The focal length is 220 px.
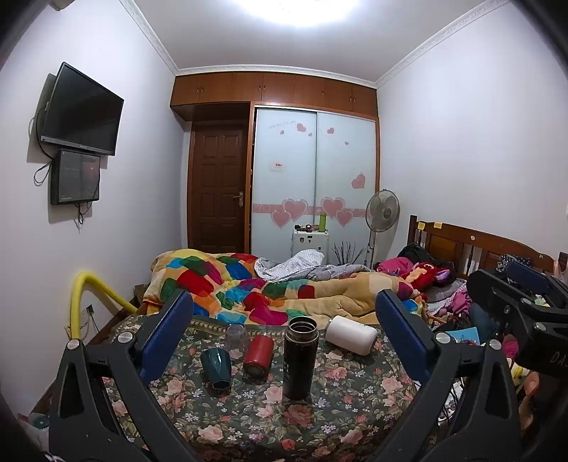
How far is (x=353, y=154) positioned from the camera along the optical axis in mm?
2366

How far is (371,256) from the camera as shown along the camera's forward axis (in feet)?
7.590

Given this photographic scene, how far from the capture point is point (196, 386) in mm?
373

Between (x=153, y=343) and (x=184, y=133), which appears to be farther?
(x=184, y=133)

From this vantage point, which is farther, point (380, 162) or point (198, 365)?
point (380, 162)

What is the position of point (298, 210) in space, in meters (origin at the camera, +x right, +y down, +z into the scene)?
(0.151, -0.206, 2.422)

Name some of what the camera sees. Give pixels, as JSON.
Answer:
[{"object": "bright ceiling light", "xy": [298, 11]}]

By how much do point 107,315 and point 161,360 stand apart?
1710 millimetres

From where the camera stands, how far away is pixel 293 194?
239.5 cm

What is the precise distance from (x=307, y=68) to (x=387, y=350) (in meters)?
2.749

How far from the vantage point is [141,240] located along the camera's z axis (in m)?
1.756

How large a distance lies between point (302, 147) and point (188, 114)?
1.574 metres

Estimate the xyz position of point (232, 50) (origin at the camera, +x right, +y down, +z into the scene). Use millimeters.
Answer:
(-541, -1868, 1667)

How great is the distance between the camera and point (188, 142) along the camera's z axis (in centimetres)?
271.3

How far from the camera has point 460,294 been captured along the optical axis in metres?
0.874

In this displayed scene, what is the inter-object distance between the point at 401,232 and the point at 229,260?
1667 mm

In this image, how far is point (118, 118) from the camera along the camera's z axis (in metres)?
1.052

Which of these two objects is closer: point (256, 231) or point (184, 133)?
point (256, 231)
